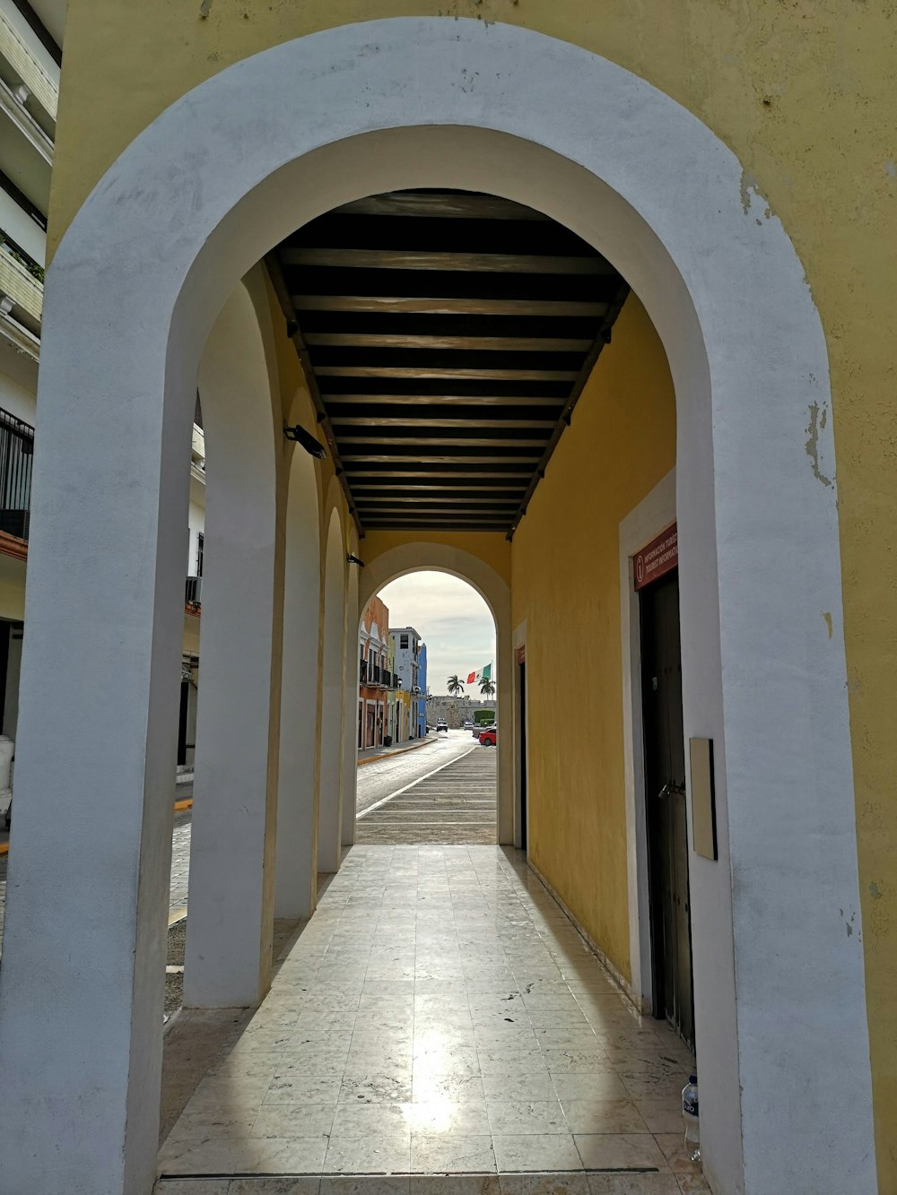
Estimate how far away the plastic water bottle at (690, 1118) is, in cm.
259.6
